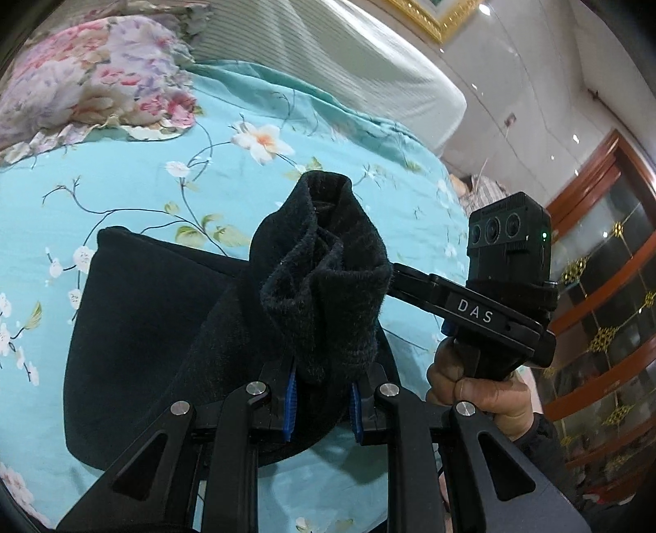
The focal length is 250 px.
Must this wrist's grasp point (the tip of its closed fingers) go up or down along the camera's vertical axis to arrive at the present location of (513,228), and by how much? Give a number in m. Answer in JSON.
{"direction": "up", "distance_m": 0.067}

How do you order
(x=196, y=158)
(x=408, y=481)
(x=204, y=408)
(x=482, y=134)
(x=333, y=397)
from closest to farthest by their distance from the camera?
(x=408, y=481), (x=204, y=408), (x=333, y=397), (x=196, y=158), (x=482, y=134)

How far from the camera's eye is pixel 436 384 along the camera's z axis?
15.9cm

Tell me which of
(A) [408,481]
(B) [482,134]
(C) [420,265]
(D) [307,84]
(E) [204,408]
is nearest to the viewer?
(A) [408,481]

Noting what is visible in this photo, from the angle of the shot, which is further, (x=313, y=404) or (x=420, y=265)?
(x=420, y=265)

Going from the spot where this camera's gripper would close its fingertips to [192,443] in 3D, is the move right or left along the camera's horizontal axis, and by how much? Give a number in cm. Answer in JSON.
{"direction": "left", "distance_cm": 3.9}

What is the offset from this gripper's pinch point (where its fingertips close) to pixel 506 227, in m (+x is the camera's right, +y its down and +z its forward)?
(0.129, -0.069, 0.010)

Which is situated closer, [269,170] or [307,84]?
[269,170]

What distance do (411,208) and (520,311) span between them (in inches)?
15.60

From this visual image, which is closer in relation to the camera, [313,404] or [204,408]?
[204,408]

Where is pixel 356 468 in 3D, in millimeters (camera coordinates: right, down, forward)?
(30, 175, 179)

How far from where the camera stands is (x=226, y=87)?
1.144ft

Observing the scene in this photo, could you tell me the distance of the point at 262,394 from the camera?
0.242 feet

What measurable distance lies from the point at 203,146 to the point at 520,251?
1.273ft

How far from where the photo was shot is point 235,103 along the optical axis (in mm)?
371

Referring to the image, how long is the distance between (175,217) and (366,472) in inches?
12.42

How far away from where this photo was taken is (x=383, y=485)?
0.568 ft

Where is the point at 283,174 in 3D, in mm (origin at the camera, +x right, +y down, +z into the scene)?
(-59, -152, 357)

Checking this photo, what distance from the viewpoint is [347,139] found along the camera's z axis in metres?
0.525

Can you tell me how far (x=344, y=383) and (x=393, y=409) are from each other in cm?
2.4

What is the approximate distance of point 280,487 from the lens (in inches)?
5.81

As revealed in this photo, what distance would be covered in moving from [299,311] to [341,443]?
0.590ft

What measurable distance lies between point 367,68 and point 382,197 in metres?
0.372

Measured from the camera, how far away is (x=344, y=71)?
45.2cm

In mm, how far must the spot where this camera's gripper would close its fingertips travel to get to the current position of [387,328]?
165

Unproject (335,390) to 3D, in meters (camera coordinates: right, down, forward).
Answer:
(0.005, 0.044, 0.090)

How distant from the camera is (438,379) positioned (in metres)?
0.159
